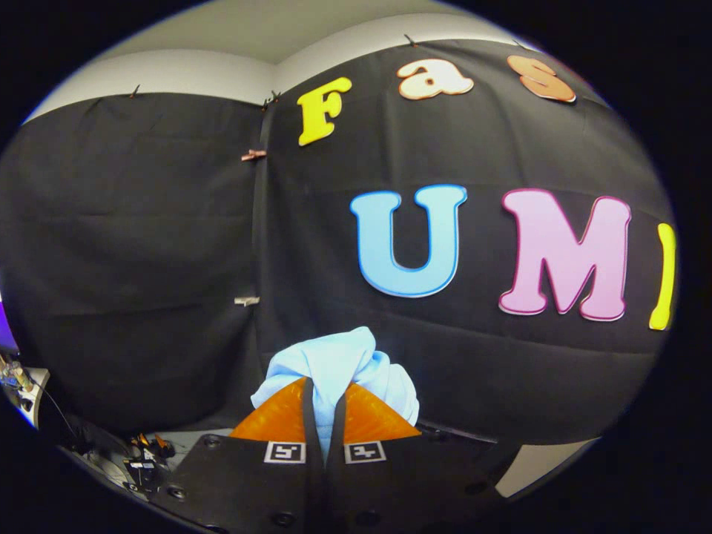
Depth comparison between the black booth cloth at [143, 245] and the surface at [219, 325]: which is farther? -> The surface at [219, 325].
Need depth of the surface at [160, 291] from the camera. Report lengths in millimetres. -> Approx. 706 mm.
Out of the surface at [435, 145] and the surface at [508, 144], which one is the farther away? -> The surface at [435, 145].
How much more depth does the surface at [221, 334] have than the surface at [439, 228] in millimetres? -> Approx. 341 mm.
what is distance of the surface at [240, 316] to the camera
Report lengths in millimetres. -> Approx. 993 mm.
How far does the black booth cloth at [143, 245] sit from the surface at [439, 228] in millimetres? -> Approx. 990 mm.
